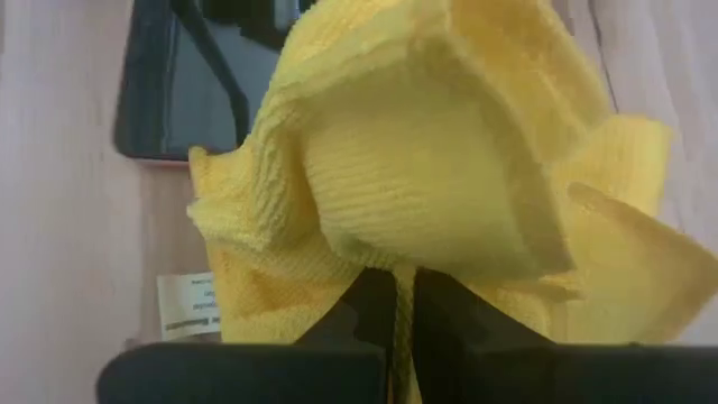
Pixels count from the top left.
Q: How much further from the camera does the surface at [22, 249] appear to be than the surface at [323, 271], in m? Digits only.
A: 0.027
